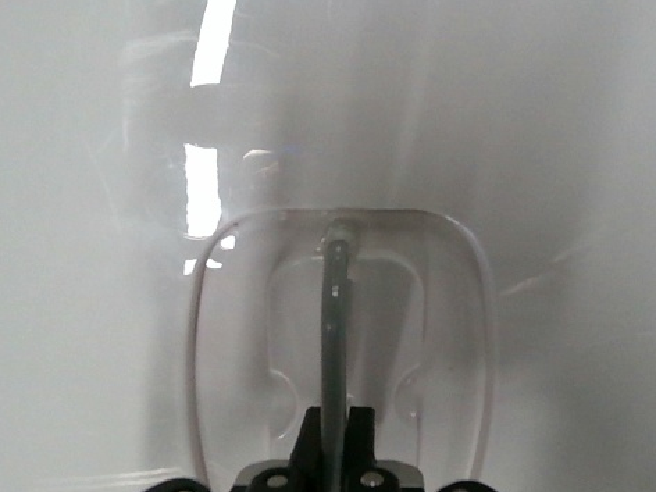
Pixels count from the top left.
Seen from the camera, the spot at pixel <435, 114> lies at a depth of 0.171 m.
Measured from the camera, the spot at pixel <74, 253> is 0.182 m away.
The camera is separated from the spot at pixel <34, 305> by 0.183 m.
The spot at pixel <438, 282> lies at roughly 0.181 m from the camera.
The spot at pixel <501, 205> lies at roughly 0.178 m from the camera.
Along the camera's viewing axis, the spot at pixel <591, 263> is 0.182 m out.
Looking through the camera, the spot at pixel <370, 266> is about 0.178 m away.
